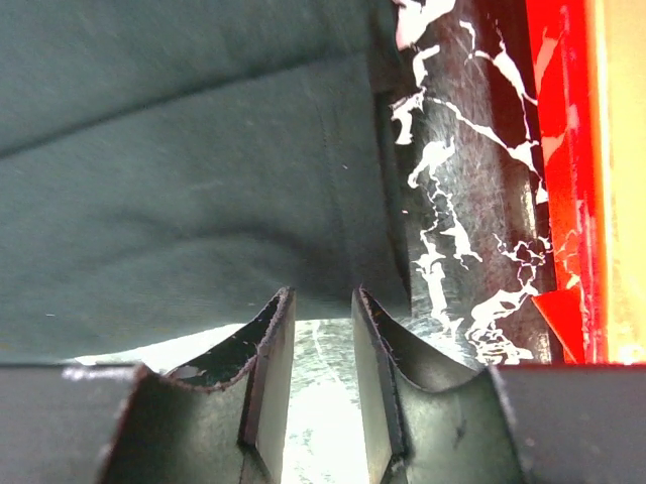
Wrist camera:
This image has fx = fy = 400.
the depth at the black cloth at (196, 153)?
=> about 0.163 metres
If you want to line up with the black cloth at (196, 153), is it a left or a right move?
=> left
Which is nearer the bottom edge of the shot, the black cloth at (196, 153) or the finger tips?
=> the finger tips
